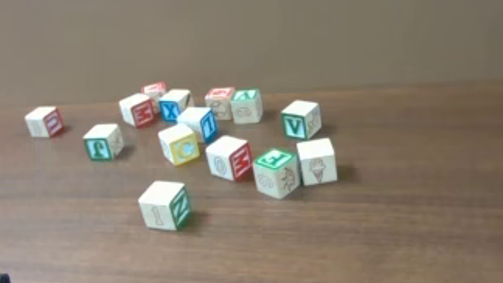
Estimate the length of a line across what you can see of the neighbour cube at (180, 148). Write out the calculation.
Real size ≈ 4.0 cm
Edge pixels: (173, 126), (185, 162)
Size in pixels = sqrt((185 - 173)^2 + (162 - 126)^2) = 38 px
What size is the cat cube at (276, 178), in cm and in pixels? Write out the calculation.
Real size ≈ 4.2 cm
Edge pixels: (272, 150), (280, 197)
Size in pixels = sqrt((280 - 272)^2 + (197 - 150)^2) = 48 px
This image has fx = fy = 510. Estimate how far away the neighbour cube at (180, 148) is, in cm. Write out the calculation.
Distance from the camera = focal length * real size / size in pixels = 510 * 4.0 / 38 = 53.7 cm
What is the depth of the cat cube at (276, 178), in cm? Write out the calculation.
Distance from the camera = focal length * real size / size in pixels = 510 * 4.2 / 48 = 44.6 cm
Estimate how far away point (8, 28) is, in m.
0.713
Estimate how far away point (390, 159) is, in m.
0.464
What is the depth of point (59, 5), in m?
0.674
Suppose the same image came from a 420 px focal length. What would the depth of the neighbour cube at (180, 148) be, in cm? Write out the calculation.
Distance from the camera = focal length * real size / size in pixels = 420 * 4.0 / 38 = 44.2 cm
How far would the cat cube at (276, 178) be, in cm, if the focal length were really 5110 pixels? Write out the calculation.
Distance from the camera = focal length * real size / size in pixels = 5110 * 4.2 / 48 = 447.1 cm
